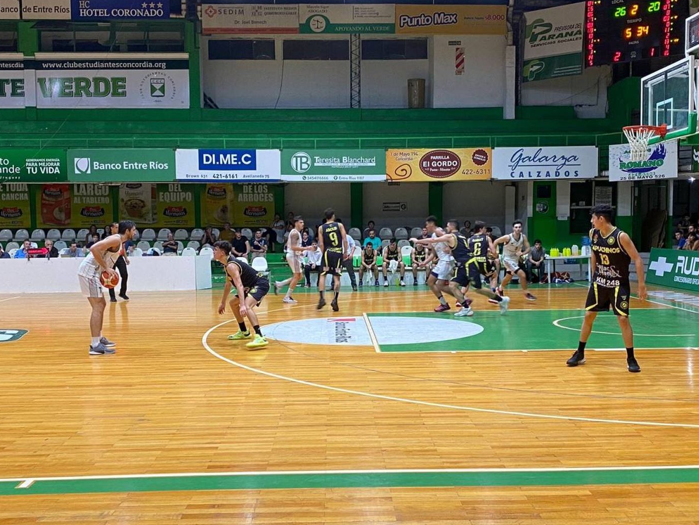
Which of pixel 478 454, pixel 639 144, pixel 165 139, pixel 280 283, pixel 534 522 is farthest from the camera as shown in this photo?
pixel 165 139

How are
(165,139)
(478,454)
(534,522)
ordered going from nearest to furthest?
(534,522), (478,454), (165,139)

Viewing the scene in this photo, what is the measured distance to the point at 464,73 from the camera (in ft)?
83.9

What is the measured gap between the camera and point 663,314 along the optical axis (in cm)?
1241

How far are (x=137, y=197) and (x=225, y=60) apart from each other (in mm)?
6226

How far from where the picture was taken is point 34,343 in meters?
9.94

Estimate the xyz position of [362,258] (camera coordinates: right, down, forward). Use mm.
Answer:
(363, -116, 19571)

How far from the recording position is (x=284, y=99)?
85.6 feet

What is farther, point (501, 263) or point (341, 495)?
point (501, 263)

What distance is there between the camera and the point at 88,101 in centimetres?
2478

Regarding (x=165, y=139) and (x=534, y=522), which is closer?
(x=534, y=522)

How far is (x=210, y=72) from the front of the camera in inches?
1022

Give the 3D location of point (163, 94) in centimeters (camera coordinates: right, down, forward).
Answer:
(-683, -616, 2490)

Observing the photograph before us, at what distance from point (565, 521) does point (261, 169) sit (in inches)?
713

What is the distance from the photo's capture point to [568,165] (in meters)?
21.1

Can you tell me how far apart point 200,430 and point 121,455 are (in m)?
0.74

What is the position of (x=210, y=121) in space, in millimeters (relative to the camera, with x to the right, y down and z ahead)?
(-5060, -5150, 24690)

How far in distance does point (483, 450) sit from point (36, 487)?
304cm

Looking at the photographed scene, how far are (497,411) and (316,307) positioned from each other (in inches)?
320

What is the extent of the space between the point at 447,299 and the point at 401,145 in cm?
911

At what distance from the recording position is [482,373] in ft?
24.7

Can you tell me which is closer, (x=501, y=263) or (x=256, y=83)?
(x=501, y=263)

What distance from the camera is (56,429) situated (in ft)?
18.1
